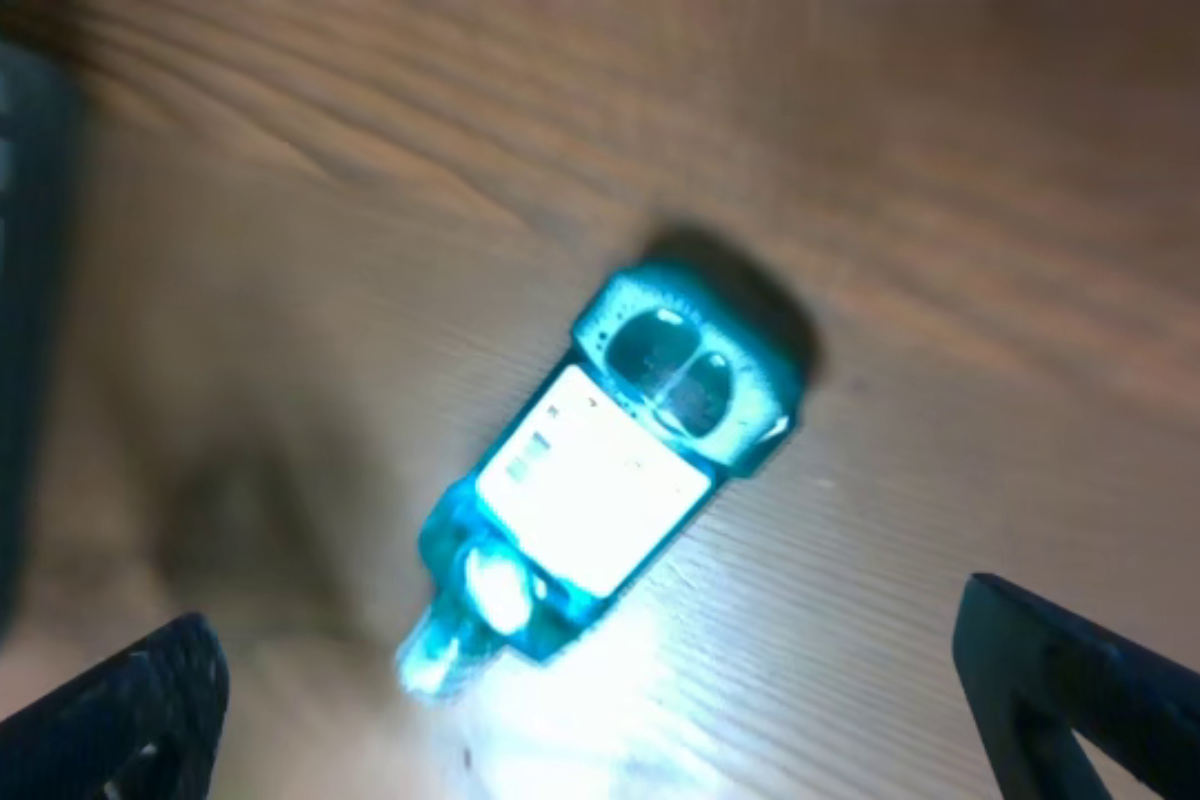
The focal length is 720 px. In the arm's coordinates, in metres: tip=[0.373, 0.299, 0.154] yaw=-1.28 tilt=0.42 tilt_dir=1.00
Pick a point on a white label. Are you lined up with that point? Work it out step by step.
White label: pixel (590, 490)
Spot straight below the gripper: (689, 468)
Gap right in the picture ≈ -0.031 m
Gap up in the picture ≈ -0.010 m
Picture right, in the arm's axes = (cos(yaw), sin(yaw)) = (cos(-1.28), sin(-1.28)) = (0.287, -0.958)
Picture up, in the arm's axes = (-sin(yaw), cos(yaw)) = (0.958, 0.287)
Move = gap right × picture right + gap up × picture up = -0.031 × (0.287, -0.958) + (-0.010) × (0.958, 0.287) = (-0.018, 0.027) m
Target = tip + move = (0.373, 0.299) + (-0.018, 0.027) = (0.355, 0.326) m
Distance to move = √((-0.018)² + 0.027²) = 0.032 m
Lined up (within 0.02 m)? 0.032 ≥ 0.02, so no
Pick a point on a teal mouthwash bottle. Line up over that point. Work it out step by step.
Teal mouthwash bottle: pixel (654, 418)
Spot straight below the gripper: (689, 468)
Gap right in the picture ≈ -0.012 m
Gap up in the picture ≈ 0.014 m
Picture right, in the arm's axes = (cos(yaw), sin(yaw)) = (cos(-1.28), sin(-1.28)) = (0.287, -0.958)
Picture up, in the arm's axes = (-sin(yaw), cos(yaw)) = (0.958, 0.287)
Move = gap right × picture right + gap up × picture up = -0.012 × (0.287, -0.958) + 0.014 × (0.958, 0.287) = (0.010, 0.016) m
Target = tip + move = (0.373, 0.299) + (0.010, 0.016) = (0.383, 0.315) m
Distance to move = √(0.010² + 0.016²) = 0.019 m
Lined up to begin with (within 0.02 m)? 0.019 < 0.02, so yes
